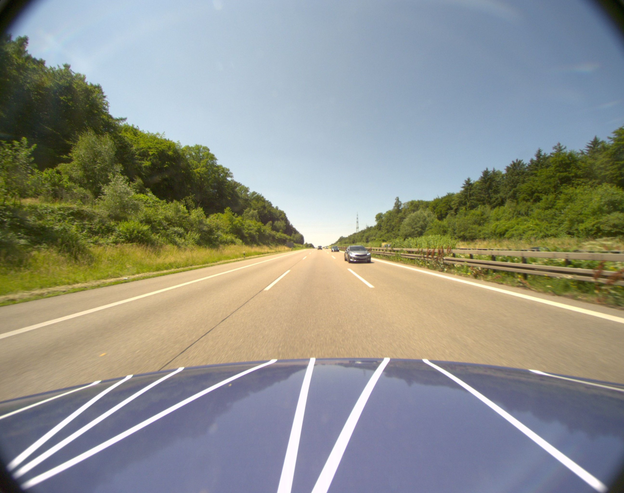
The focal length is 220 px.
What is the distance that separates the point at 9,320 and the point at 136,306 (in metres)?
2.62

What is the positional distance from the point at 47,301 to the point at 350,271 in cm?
1268

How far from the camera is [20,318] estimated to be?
5.60 meters

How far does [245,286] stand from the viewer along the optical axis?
30.8 feet

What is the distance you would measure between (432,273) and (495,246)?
37.4 meters

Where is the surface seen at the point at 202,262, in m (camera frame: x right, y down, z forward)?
(-10.88, 1.34, 21.46)

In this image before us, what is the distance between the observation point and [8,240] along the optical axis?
9907mm

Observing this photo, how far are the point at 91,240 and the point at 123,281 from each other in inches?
293

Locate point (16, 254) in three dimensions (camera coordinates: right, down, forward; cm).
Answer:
(-1408, 28, 1042)

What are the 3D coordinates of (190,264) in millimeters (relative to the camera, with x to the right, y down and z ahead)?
(-10869, 1418, 19347)

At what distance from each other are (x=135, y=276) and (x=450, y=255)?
18.2 m

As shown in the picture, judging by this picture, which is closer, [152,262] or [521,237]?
[152,262]

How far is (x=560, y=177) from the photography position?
46.9 m

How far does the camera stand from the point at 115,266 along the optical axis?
13.6m

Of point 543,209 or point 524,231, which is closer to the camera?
point 524,231

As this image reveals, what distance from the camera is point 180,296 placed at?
7663 millimetres

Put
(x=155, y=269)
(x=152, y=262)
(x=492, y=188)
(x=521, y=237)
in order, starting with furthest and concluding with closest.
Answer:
(x=492, y=188) > (x=521, y=237) > (x=152, y=262) > (x=155, y=269)

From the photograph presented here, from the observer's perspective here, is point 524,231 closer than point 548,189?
Yes

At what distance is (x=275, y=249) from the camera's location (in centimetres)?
6139

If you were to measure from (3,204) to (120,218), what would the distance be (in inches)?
293

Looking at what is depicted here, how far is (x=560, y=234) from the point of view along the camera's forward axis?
3509 cm

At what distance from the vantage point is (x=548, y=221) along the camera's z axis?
122 feet

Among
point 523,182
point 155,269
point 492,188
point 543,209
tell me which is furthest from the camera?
point 492,188
